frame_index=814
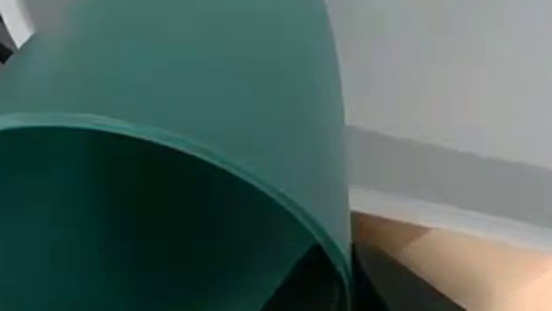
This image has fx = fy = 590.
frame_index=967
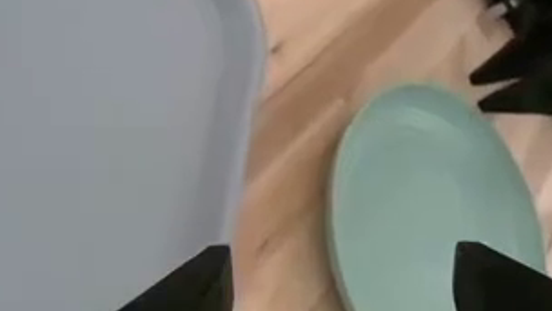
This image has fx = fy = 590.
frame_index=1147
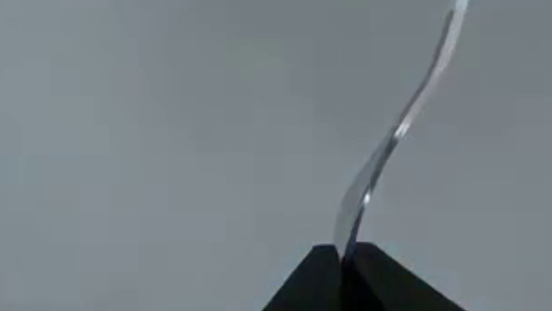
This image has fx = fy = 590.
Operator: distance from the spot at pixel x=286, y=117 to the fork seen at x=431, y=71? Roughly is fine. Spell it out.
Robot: Forty-eight millimetres.
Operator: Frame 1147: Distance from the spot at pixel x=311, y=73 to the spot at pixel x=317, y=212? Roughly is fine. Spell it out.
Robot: Forty-nine millimetres.
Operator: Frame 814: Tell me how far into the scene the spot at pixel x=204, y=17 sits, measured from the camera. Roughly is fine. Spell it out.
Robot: One hundred ten millimetres.
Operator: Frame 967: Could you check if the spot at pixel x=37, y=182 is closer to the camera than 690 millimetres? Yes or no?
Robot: Yes.
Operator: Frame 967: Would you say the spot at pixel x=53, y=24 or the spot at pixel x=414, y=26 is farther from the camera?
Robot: The spot at pixel x=414, y=26.
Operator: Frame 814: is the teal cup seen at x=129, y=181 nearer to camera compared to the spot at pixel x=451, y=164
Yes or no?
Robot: Yes.
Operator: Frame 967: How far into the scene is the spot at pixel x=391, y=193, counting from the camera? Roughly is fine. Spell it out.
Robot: Four hundred fifty-six millimetres.
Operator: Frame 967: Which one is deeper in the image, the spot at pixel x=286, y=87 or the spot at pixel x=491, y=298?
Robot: The spot at pixel x=286, y=87.
